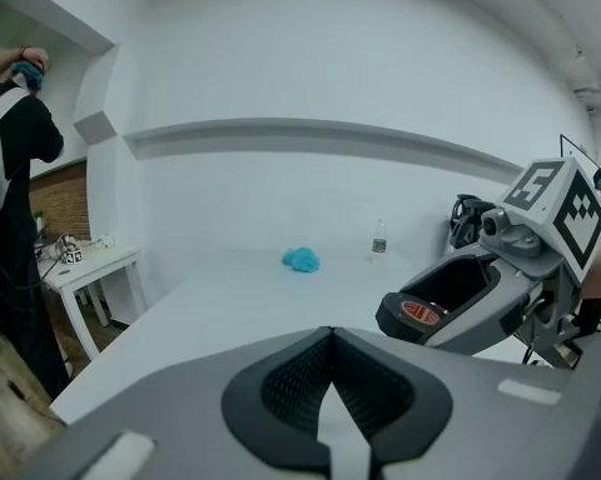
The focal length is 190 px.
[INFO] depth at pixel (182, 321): 440 mm
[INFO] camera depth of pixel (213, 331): 417 mm
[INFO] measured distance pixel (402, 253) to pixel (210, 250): 1283 mm
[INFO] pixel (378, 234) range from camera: 839 mm
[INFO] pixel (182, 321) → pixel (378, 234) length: 821 mm
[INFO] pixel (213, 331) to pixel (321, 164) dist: 993 mm
